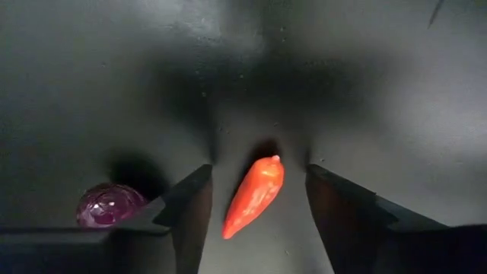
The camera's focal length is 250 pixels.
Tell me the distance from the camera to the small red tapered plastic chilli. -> Around 4.1 in.
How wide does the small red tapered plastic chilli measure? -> Just about 0.6 in.
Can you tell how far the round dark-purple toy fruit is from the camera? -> Estimated at 3.9 in.
